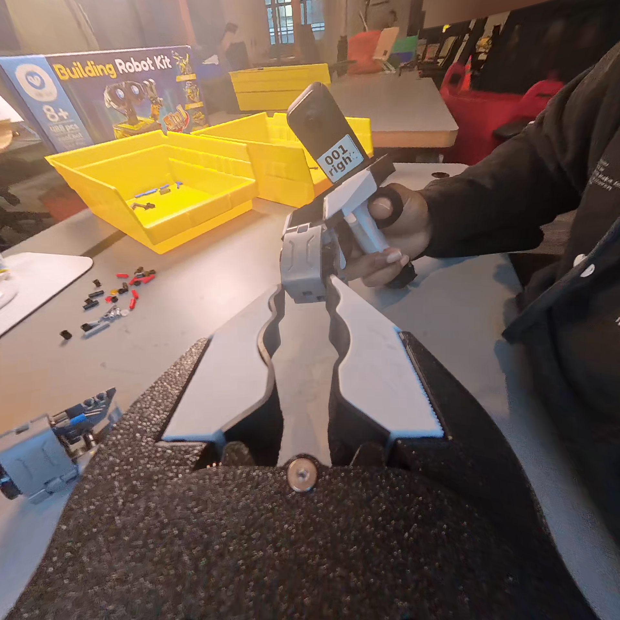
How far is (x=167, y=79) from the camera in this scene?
20.97 inches

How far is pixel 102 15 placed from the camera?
0.463 meters

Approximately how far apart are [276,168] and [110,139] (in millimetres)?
355

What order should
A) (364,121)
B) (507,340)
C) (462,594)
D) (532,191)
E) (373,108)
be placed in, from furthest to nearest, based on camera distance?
1. (373,108)
2. (364,121)
3. (532,191)
4. (507,340)
5. (462,594)

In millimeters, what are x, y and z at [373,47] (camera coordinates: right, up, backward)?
(604, 2502, -2477)

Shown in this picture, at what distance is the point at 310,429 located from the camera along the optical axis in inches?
7.83

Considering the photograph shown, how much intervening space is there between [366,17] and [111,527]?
5463 mm

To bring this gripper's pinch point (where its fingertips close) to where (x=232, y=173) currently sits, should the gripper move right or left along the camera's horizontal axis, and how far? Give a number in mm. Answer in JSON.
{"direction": "left", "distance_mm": 139}

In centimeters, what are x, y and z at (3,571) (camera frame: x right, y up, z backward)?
(-18.0, -15.4, -15.3)

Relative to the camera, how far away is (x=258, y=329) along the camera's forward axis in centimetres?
9.8

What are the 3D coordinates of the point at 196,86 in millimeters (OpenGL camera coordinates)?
(-250, 493, -572)

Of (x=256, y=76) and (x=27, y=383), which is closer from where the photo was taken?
(x=27, y=383)

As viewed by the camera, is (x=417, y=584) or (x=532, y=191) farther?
(x=532, y=191)

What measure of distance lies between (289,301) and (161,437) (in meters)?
0.244

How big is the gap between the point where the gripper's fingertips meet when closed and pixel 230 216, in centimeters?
36.2

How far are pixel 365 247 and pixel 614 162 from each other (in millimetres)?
174

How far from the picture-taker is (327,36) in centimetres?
370.9

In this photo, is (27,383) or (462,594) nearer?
(462,594)

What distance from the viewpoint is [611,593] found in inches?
5.17

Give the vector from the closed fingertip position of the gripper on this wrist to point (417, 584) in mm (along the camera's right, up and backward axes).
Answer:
(16, -56, 113)

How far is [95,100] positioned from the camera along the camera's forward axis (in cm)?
47.0

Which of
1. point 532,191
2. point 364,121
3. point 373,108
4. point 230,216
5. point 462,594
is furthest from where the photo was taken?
point 373,108

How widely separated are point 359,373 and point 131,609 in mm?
63

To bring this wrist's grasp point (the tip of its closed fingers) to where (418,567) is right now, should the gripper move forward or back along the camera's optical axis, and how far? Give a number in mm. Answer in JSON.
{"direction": "back", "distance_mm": 112}

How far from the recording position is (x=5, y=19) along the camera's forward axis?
1.289 feet

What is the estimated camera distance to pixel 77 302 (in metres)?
0.325

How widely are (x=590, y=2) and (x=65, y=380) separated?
1.542 metres
